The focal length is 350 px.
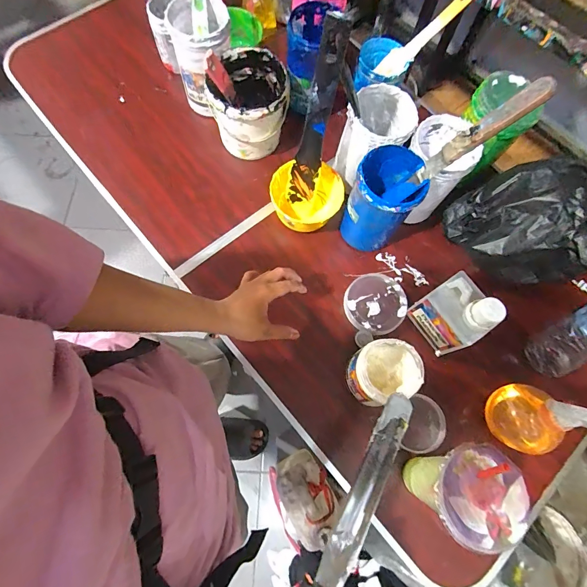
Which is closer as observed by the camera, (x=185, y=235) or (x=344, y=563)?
(x=344, y=563)

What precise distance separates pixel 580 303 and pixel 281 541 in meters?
0.993

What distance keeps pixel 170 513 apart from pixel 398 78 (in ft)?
2.219

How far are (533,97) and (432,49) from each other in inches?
46.59

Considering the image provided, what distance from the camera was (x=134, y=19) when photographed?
70.4 centimetres

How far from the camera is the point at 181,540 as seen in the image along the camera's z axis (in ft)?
0.911

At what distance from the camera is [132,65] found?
2.285ft

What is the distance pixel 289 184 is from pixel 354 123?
5.15 inches

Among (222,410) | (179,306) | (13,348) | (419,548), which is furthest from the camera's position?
(222,410)

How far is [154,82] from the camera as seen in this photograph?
685 millimetres

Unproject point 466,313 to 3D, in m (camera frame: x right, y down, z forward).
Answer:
(0.227, 0.026, 0.460)

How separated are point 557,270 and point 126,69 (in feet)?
2.756

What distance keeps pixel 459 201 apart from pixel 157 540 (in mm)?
570

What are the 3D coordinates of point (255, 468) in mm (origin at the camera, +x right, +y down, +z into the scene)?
(-121, 554, 1106)

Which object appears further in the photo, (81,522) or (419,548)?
(419,548)

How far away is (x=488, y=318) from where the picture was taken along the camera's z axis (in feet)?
1.437

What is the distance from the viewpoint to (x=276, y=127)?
0.579 metres

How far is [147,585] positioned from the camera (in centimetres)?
23.9

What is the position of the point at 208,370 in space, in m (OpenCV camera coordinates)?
(-0.129, 0.117, 0.527)

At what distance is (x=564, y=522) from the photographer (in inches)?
41.39

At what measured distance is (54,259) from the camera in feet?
0.925

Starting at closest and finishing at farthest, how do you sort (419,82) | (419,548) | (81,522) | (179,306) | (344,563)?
(81,522), (344,563), (179,306), (419,548), (419,82)

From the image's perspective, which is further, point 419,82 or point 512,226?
point 419,82
